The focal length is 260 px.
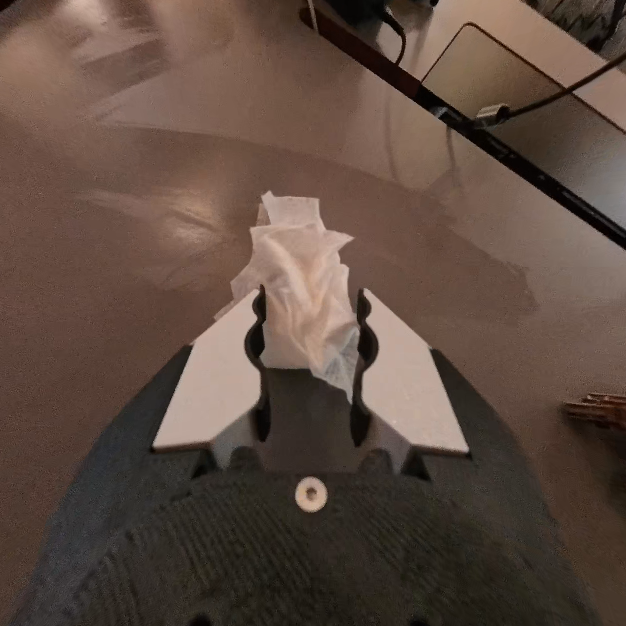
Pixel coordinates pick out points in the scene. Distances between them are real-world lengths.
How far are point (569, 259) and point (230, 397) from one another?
288 mm

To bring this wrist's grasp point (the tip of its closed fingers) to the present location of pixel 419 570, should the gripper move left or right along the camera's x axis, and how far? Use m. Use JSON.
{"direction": "right", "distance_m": 0.017}

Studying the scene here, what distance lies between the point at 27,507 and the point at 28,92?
269mm

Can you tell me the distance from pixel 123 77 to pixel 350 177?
0.608 feet

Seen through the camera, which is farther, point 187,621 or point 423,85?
point 423,85

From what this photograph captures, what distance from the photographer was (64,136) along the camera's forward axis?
0.18 m

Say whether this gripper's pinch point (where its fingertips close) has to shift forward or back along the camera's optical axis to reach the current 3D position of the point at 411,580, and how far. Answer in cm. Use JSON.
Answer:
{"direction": "back", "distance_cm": 11.2}

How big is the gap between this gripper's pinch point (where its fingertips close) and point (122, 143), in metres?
0.18

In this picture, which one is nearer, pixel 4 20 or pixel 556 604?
pixel 556 604

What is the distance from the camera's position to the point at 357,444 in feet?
0.54

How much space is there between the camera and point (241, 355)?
88 mm

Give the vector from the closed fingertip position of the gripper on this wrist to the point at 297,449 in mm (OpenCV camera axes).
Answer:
(-10, 102, 16)

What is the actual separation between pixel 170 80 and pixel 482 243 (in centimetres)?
27.5

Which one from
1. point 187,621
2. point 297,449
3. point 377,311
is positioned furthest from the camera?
point 297,449

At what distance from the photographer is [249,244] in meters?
0.19

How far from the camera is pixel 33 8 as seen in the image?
19.6 centimetres

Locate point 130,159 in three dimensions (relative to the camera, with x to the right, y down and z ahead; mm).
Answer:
(-130, -109, 187)

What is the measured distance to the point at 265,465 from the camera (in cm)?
16.4

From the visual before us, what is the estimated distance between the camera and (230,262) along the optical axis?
184mm

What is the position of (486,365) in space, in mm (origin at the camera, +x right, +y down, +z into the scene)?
(129, 39, 195)

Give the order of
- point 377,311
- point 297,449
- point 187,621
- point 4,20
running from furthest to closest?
point 4,20
point 297,449
point 377,311
point 187,621

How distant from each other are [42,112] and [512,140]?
37.0 cm

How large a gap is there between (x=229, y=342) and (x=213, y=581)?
62 mm

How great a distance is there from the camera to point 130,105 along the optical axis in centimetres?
19.3

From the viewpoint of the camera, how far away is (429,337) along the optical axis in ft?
0.64

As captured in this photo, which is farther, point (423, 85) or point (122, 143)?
point (423, 85)

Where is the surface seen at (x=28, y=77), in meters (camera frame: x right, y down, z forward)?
(-0.203, -0.168, 0.187)
